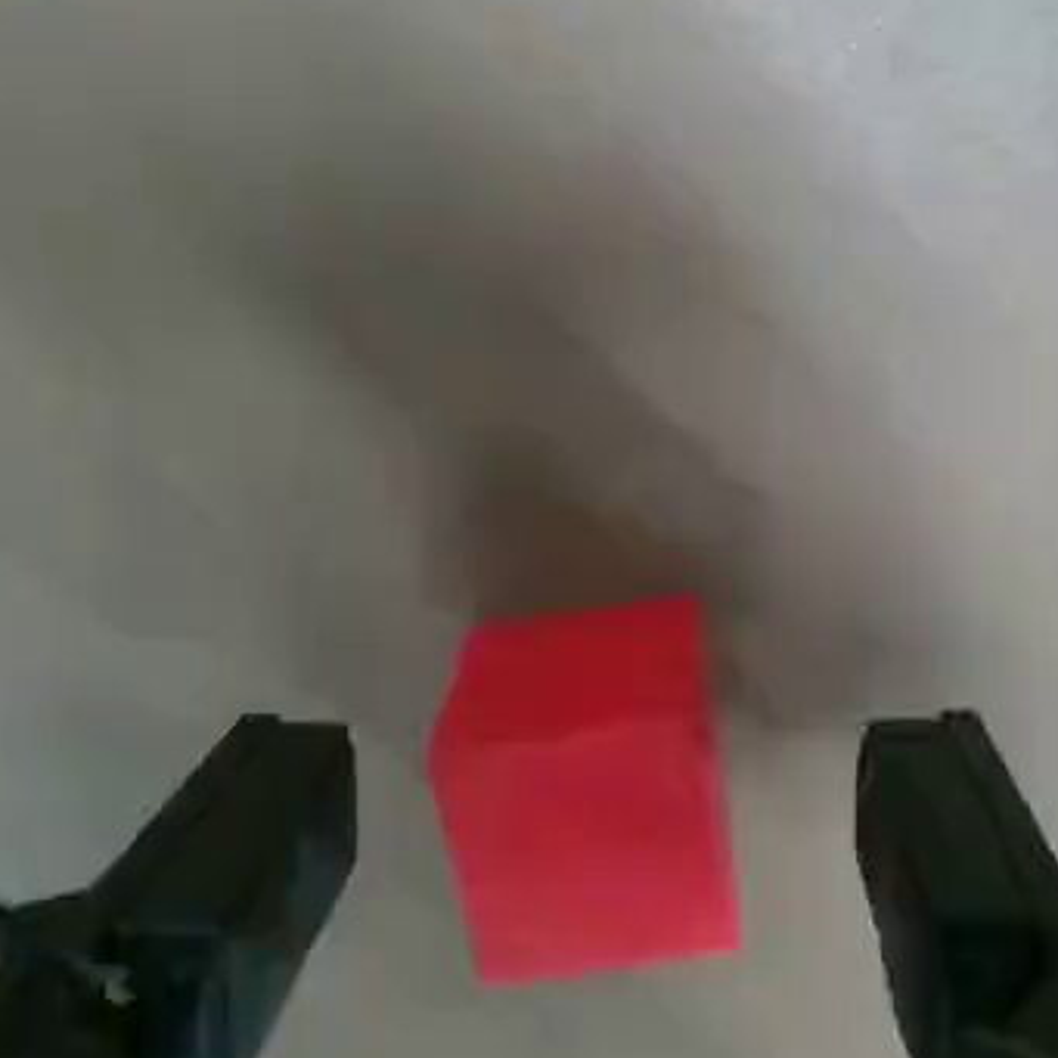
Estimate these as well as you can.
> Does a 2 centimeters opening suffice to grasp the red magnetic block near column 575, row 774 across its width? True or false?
False
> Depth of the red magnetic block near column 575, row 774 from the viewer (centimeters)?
Maybe 14.5 centimeters.
